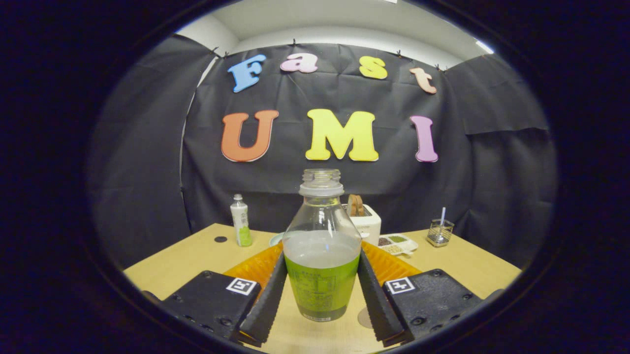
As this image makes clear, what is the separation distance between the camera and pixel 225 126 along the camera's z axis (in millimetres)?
699

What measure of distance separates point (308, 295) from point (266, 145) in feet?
2.364

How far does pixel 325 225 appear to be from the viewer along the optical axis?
104mm

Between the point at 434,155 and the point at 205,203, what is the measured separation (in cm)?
128.3

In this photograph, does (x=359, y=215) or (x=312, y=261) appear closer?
(x=312, y=261)

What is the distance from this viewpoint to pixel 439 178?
67.8 centimetres

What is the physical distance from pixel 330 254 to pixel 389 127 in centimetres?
79.2

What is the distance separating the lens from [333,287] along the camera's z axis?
0.300 ft

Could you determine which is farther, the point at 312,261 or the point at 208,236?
the point at 208,236

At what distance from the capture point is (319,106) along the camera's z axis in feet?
2.362

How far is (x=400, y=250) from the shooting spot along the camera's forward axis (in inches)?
17.04

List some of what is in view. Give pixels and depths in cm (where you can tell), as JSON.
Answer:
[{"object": "small white bottle", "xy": [240, 220], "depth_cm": 47.6}, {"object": "light wooden table", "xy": [177, 260]}, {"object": "pale plate", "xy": [276, 240]}, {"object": "divided snack dish", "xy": [396, 243], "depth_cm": 49.4}, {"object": "straw", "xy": [443, 215], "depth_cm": 45.2}, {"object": "orange ribbed tray", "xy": [253, 268], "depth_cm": 8.8}]

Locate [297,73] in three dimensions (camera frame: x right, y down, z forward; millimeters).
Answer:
(-131, -726, 719)

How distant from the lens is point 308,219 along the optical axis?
0.356 feet

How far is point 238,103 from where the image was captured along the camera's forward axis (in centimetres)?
71.2

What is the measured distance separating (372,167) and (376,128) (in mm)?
235

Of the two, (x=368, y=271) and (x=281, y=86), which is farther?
(x=281, y=86)

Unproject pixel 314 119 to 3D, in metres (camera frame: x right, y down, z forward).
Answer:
(-0.024, -0.335, 0.717)
